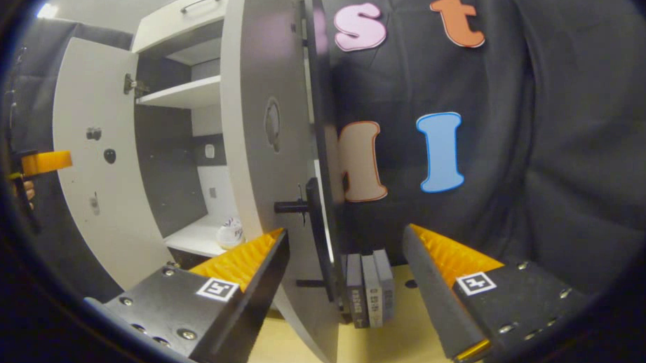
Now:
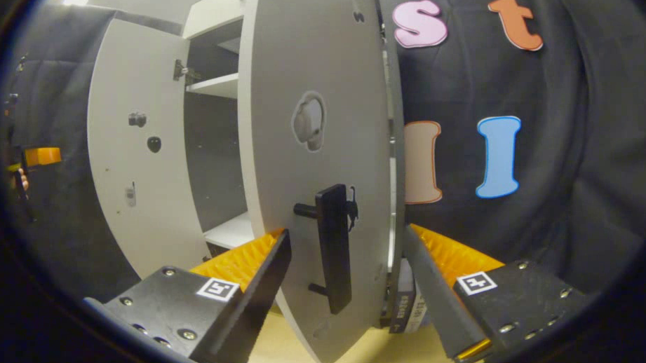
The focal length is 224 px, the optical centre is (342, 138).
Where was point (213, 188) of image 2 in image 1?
[168, 196]
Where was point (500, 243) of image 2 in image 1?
[454, 235]
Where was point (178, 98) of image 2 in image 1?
[129, 111]
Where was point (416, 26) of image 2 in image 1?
[356, 29]
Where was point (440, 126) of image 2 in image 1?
[379, 125]
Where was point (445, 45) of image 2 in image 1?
[383, 47]
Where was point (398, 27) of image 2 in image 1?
[339, 31]
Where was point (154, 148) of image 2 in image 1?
[110, 159]
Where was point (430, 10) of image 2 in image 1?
[370, 12]
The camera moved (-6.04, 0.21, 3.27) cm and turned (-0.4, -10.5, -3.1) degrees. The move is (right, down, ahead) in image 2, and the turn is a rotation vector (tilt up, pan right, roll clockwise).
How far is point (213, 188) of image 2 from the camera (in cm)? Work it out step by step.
Match in image 1: (168, 196)
Lens distortion: too large to triangulate
Depth by eye ≈ 58.4 cm
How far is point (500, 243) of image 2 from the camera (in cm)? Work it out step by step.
Match in image 1: (454, 235)
Lens distortion: too large to triangulate
Depth by eye ≈ 62.4 cm
